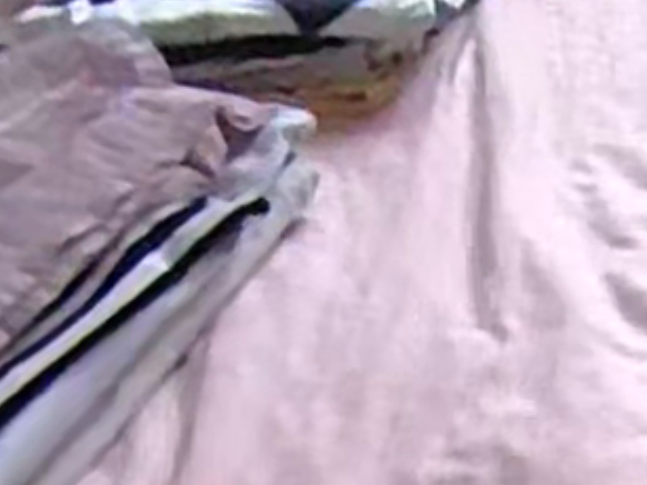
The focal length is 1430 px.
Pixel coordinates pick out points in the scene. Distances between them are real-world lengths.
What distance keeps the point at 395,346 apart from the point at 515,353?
2.22 inches

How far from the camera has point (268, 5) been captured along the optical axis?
89.6cm

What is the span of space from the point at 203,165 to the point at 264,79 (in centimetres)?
20.1

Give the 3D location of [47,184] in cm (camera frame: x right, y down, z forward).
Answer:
(-12.7, -2.7, 68.4)

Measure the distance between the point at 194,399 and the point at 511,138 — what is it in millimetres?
269

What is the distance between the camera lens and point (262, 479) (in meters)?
0.58

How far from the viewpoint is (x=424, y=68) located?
3.003 ft

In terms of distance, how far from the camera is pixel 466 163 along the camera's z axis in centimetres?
79.5

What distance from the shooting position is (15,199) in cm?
67.3

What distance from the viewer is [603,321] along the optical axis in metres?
0.64

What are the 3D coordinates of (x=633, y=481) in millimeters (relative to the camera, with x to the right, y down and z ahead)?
(119, 92, 538)

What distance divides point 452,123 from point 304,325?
216 millimetres

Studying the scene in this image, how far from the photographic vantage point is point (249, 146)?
0.75m

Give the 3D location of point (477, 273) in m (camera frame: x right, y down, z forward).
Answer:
(0.075, 0.015, 0.689)

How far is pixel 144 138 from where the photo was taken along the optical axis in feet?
2.34

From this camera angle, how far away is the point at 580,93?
0.85 metres

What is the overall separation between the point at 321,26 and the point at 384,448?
1.194 ft
